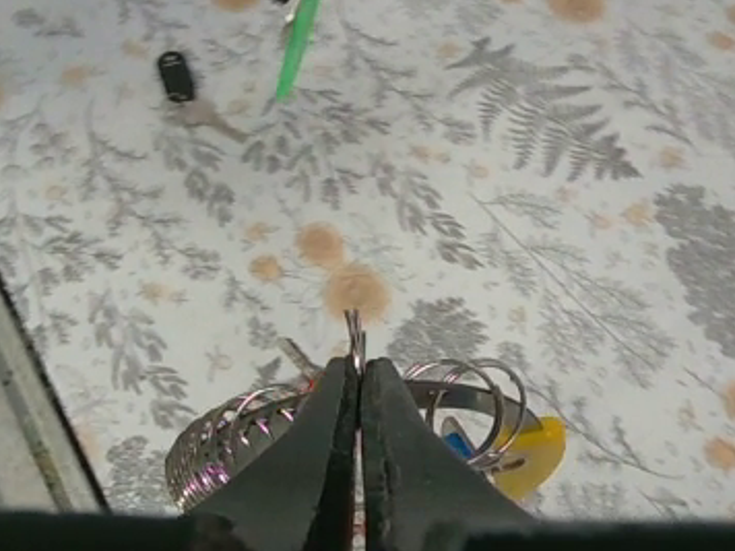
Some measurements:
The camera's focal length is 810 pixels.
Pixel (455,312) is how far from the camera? That's 0.503 metres.
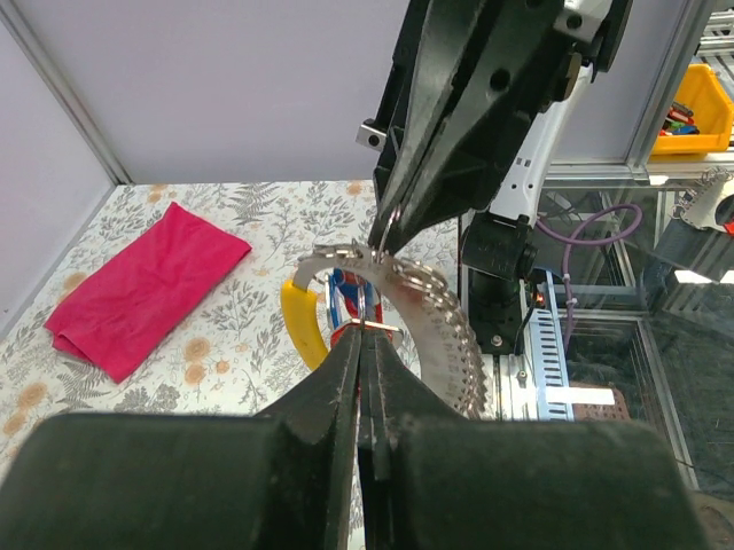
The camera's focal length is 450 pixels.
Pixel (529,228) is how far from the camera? That's 0.517 metres.
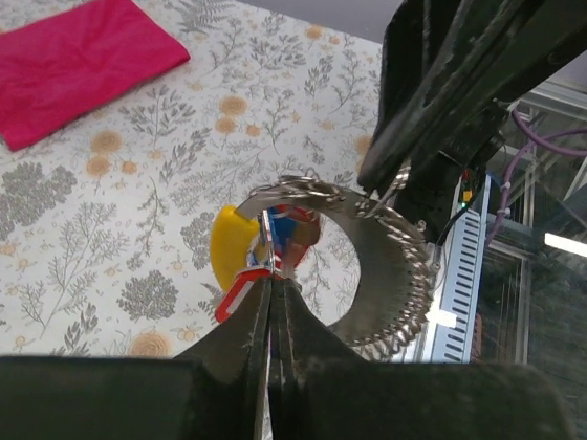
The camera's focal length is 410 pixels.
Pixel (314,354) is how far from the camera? That's 0.078 metres.
